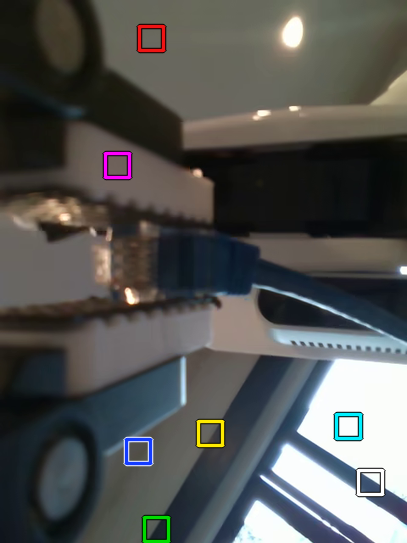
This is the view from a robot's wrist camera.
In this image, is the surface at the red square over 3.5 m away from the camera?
No

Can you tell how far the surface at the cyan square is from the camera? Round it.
2.1 m

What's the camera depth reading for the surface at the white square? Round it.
2.0 m

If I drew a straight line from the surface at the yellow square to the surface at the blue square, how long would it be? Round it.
0.3 m

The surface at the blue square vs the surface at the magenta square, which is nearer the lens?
The surface at the magenta square

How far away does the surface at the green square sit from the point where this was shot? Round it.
2.1 m

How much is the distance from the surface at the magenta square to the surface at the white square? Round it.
2.2 m

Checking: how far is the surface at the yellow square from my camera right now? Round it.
2.2 m

